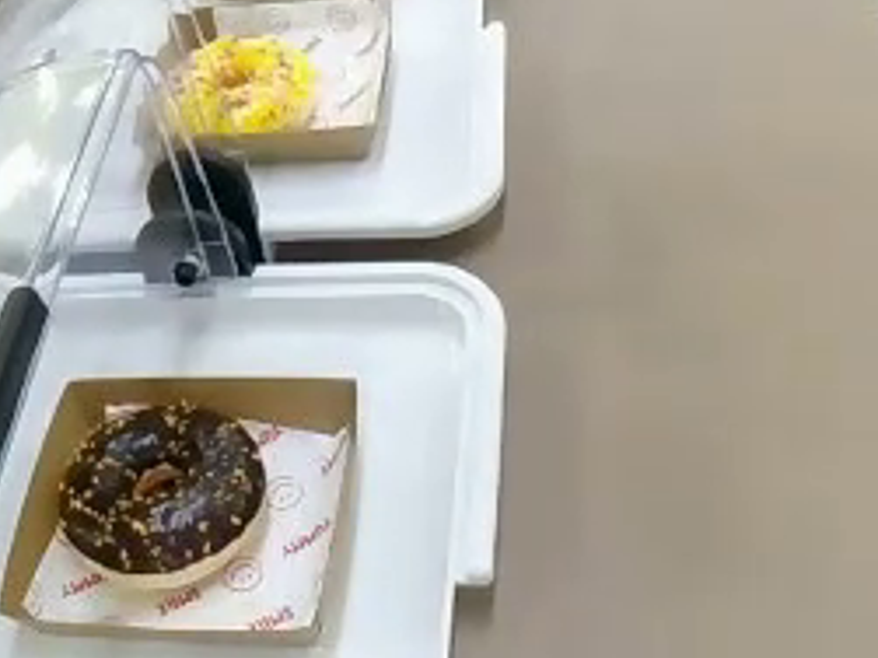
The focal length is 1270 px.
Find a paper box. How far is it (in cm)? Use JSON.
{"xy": [274, 593], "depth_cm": 53.4}
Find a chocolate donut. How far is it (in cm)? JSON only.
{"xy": [166, 481], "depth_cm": 54.9}
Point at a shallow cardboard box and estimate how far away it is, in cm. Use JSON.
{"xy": [323, 407], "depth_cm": 57.3}
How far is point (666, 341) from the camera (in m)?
0.624
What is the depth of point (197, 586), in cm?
53.7
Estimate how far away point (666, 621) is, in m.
0.530
